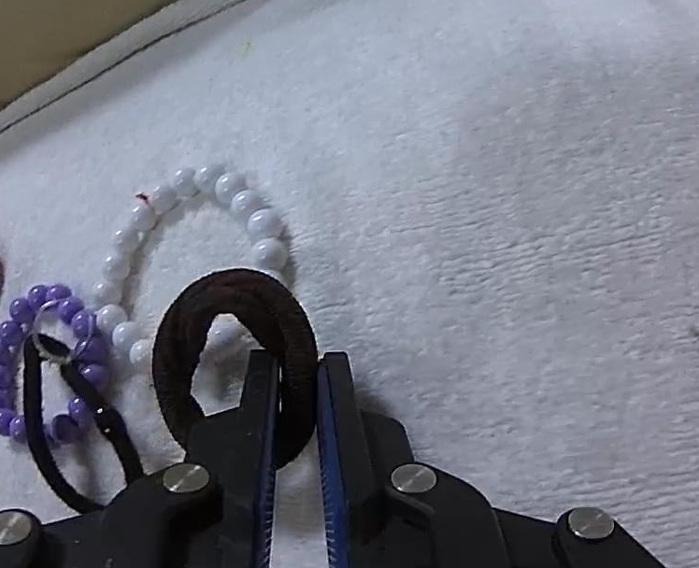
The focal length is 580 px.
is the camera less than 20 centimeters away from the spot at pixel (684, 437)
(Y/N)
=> Y
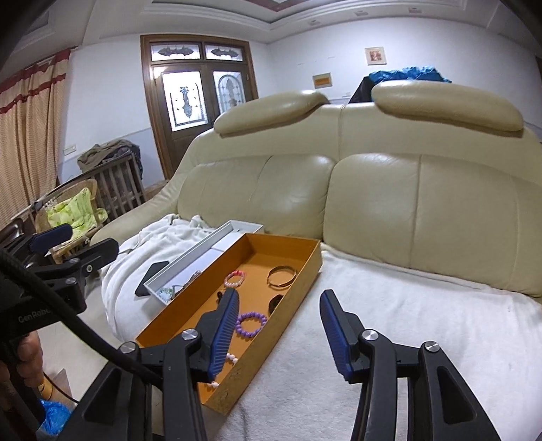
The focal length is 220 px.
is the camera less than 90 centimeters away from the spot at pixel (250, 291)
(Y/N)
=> Y
